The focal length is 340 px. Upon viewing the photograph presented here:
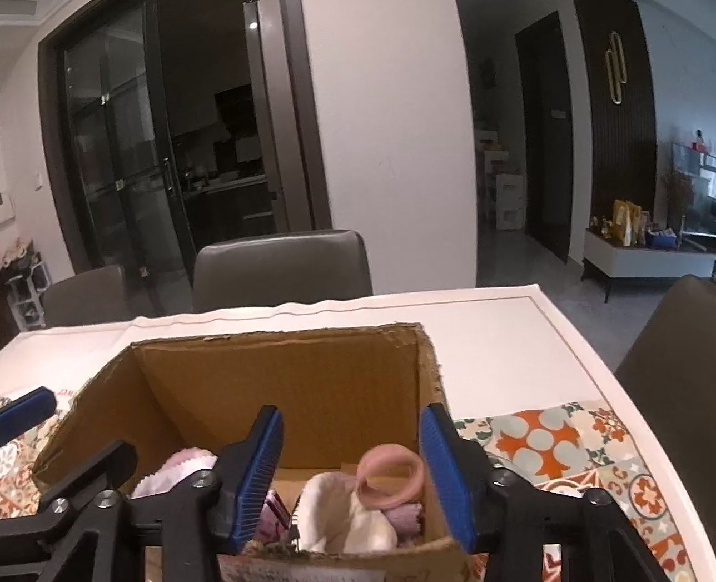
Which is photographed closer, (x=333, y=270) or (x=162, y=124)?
(x=333, y=270)

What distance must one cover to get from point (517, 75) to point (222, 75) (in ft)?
9.648

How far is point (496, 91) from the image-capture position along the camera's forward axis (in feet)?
9.916

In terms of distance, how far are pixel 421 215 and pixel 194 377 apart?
1217 millimetres

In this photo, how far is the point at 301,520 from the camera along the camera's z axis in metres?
0.135

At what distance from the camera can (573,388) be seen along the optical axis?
328 millimetres

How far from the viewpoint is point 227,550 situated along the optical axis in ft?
0.183

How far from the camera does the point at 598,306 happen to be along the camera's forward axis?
1812 mm

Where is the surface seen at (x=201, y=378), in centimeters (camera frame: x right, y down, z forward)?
(-12.0, 6.5, 23.7)

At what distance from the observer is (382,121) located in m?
1.186

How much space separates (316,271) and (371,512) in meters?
0.483

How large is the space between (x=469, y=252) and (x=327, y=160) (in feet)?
2.259

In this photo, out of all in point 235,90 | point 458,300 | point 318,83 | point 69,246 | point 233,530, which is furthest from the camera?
point 235,90

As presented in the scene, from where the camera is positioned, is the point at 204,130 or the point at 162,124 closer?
the point at 162,124

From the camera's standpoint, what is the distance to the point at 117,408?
0.663 feet

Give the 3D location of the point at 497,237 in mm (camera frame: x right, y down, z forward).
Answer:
(1346, -536, 3116)

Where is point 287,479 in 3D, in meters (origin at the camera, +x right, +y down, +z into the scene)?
(-0.063, 0.167, 0.267)

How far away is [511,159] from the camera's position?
3147 millimetres

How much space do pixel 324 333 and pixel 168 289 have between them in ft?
5.887

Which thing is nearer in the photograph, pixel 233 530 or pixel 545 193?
pixel 233 530

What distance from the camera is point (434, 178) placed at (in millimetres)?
1267

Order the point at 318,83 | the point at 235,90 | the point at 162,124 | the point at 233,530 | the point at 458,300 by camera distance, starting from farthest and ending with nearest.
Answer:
the point at 235,90
the point at 162,124
the point at 318,83
the point at 458,300
the point at 233,530

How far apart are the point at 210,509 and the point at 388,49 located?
1.398 metres
